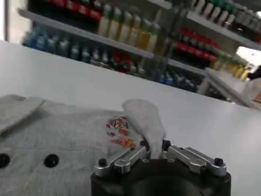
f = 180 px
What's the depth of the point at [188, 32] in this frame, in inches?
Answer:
Roughly 53 inches.
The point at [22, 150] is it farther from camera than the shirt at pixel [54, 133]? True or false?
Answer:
false
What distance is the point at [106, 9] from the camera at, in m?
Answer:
Depth: 1.15 metres.
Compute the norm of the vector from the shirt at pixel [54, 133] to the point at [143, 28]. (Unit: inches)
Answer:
About 45 inches.
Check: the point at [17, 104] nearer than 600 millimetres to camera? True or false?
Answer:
true
